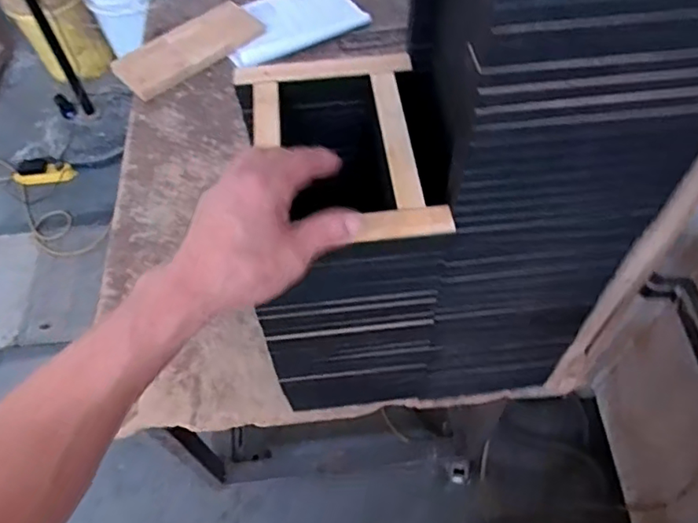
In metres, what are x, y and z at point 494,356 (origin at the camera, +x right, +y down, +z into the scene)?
(0.189, 0.123, 0.739)

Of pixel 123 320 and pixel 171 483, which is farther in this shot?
pixel 171 483

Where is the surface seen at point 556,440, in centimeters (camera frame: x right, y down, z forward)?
(54.5, 47.0, 150.1)

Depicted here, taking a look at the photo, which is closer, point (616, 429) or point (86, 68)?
point (616, 429)

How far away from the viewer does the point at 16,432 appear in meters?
0.340

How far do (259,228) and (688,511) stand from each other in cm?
112.2

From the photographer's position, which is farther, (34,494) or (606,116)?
(606,116)

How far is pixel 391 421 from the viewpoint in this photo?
1518mm

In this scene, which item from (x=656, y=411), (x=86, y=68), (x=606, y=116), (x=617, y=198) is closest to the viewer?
(x=606, y=116)

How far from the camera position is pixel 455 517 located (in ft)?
4.545

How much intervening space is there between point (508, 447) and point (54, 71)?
7.763 feet

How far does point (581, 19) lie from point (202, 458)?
4.128ft

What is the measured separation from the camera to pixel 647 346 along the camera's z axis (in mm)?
1213

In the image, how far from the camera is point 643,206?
0.493 meters

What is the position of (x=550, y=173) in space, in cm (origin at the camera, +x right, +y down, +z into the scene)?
(15.3, -6.7, 43.4)

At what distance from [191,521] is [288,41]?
119.6 centimetres

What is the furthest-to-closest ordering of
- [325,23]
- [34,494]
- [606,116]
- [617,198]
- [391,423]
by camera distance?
[391,423], [325,23], [617,198], [606,116], [34,494]

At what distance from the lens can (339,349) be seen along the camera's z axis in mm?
652

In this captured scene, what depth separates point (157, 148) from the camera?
45.75 inches

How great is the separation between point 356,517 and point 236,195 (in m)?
1.232

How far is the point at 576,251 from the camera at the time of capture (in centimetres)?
55.3

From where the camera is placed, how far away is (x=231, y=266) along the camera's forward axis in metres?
0.369

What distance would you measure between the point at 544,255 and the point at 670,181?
0.128 meters
